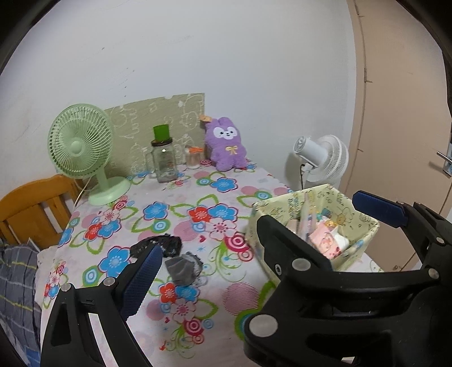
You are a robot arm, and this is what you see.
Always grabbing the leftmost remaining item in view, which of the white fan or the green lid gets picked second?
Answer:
the white fan
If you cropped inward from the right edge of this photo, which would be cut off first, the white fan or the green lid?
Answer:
the white fan
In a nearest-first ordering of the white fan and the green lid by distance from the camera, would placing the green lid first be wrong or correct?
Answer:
correct
